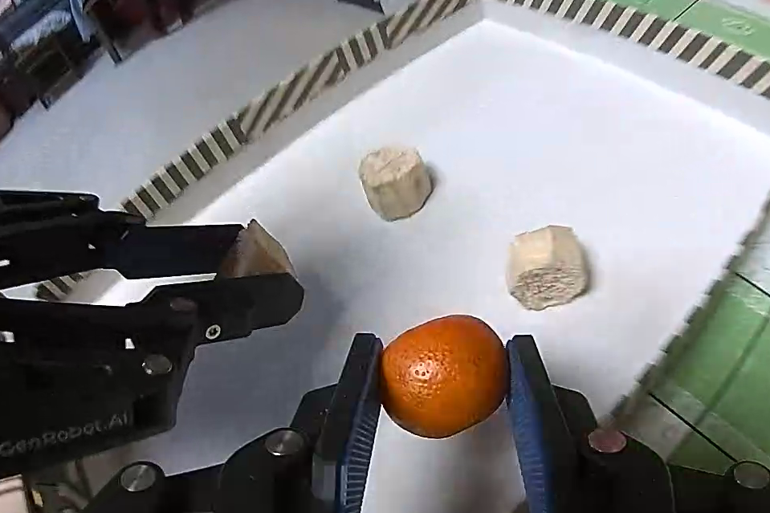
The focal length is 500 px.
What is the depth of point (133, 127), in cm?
206.4
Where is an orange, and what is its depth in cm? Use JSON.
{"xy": [447, 366], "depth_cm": 10.4}
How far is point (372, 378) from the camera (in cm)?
10.3
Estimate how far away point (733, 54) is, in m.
0.189
